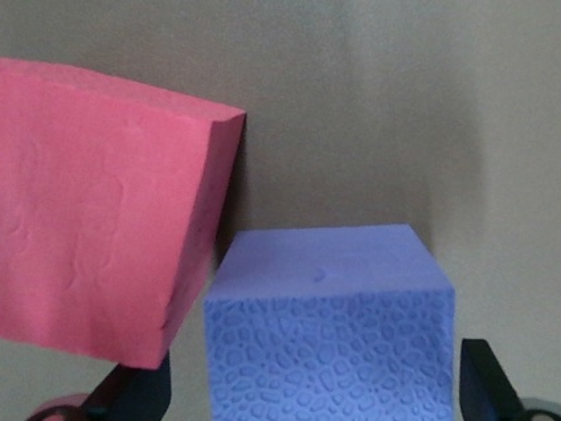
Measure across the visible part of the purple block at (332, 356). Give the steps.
Real size: about 6.0 cm
Edge pixels: (207, 356), (451, 356)
Size in pixels = 451 - 207 = 244 px
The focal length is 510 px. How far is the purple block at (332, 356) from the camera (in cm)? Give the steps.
Depth = focal length * real size / size in pixels = 510 * 6.0 / 244 = 12.5 cm
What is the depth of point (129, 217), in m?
0.12
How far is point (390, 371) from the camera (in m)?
0.13
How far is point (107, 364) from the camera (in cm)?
18.3
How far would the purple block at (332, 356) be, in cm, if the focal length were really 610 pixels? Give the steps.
Depth = focal length * real size / size in pixels = 610 * 6.0 / 244 = 15.0 cm
